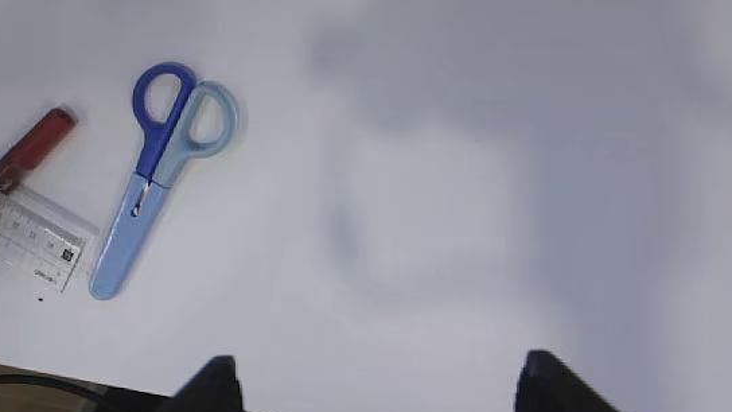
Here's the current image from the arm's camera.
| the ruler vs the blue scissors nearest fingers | The blue scissors |
